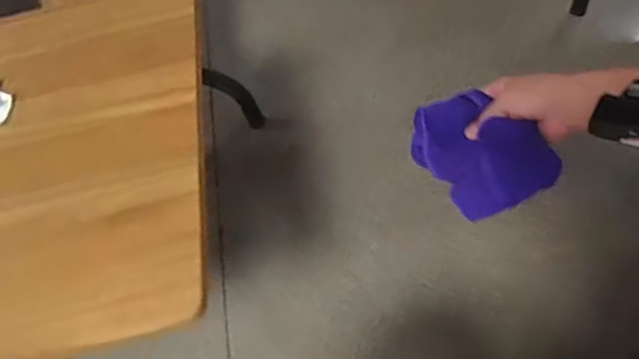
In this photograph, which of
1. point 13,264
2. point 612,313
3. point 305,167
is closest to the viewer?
point 13,264

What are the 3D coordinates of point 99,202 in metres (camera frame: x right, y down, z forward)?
(-0.276, 0.027, 0.747)

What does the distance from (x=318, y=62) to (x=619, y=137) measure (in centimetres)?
150.5

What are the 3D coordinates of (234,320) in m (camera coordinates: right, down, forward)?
(-0.194, 0.331, 1.359)

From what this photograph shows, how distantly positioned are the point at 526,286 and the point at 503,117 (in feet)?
2.985

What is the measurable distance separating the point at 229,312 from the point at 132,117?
705 millimetres

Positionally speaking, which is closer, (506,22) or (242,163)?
(242,163)

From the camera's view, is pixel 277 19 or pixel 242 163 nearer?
pixel 242 163

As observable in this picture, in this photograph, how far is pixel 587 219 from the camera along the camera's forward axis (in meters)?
1.245

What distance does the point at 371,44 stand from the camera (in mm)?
1845

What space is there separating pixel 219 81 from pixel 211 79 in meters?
0.024

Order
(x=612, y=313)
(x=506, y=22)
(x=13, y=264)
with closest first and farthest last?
(x=13, y=264)
(x=612, y=313)
(x=506, y=22)

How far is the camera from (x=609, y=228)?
122.1 centimetres

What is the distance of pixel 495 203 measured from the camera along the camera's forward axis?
554 millimetres

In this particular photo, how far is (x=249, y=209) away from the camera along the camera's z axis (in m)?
1.487

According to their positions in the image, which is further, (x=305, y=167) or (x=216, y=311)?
(x=305, y=167)

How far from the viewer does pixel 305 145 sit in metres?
1.589

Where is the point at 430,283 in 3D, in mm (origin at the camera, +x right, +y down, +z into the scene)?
(277, 253, 1332)

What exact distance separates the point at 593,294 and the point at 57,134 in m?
1.138

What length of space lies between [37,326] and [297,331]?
727 millimetres

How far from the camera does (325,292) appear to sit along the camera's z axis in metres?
1.353

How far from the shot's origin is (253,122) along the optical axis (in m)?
1.611

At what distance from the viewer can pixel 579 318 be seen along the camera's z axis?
48.29 inches
